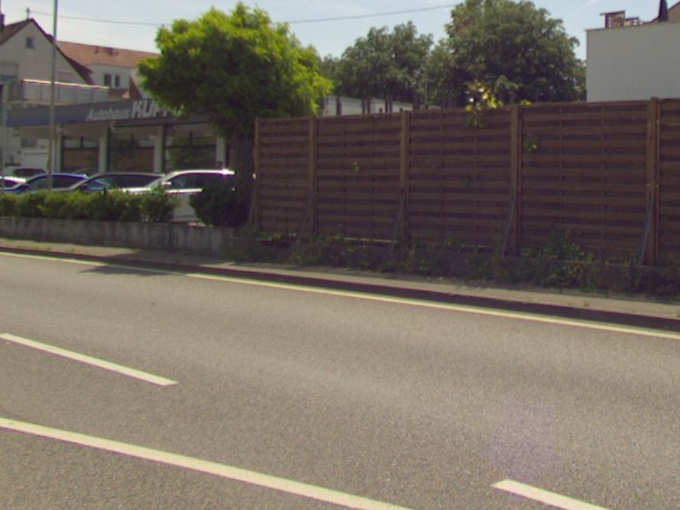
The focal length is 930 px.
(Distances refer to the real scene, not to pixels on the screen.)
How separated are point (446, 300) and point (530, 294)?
91 cm

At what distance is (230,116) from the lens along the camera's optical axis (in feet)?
53.2

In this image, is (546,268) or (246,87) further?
(246,87)

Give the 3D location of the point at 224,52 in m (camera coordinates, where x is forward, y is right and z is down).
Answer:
(15.87, -1.95, -3.35)

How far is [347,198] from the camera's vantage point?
13.6 meters

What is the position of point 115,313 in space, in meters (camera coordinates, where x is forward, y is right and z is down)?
(10.31, -2.35, 0.57)

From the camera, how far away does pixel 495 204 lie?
11.6 metres

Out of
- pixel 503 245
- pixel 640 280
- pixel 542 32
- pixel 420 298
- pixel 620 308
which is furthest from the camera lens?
pixel 542 32

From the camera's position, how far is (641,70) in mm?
22153

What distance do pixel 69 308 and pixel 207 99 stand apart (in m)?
6.32

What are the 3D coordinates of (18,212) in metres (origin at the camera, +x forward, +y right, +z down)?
(21.60, -7.09, -0.96)

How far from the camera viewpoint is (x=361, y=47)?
199 ft

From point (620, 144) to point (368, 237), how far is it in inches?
166

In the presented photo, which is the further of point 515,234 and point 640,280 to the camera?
point 515,234

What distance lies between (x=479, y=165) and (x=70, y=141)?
118ft

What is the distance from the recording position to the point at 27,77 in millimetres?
62402

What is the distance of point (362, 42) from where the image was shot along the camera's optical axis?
62274mm

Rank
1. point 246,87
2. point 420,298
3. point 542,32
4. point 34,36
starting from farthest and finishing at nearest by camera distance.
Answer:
point 34,36 → point 542,32 → point 246,87 → point 420,298

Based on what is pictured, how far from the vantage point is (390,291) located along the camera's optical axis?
10868 mm

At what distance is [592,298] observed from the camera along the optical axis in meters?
9.58

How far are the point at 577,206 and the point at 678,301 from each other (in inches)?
77.9

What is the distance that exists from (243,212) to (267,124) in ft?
8.09

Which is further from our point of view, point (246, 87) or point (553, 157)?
point (246, 87)
